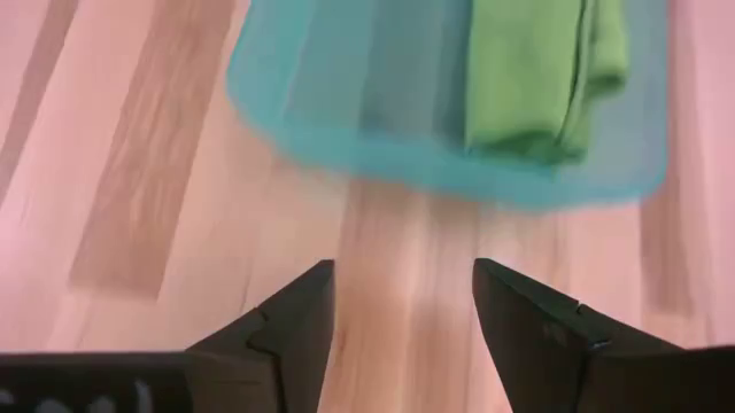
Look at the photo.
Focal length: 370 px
Q1. Seen from the wrist camera, is moving the shallow translucent teal-green plastic basket located at (346, 72) toward the lime green towel located at (549, 62) a move to the right or to the left?
A1. Right

Q2. If the gripper has to get closer to the lime green towel located at (549, 62), which way should it move vertically in the image, down or up?
A2. Up

Q3. In the photo, which way is toward the shallow translucent teal-green plastic basket located at (346, 72) for the gripper, vertically speaking?
A3. Up

Q4. Is it true that advancing the gripper 20 centimetres would make its fingertips overshoot the lime green towel located at (549, 62)?
A4. Yes

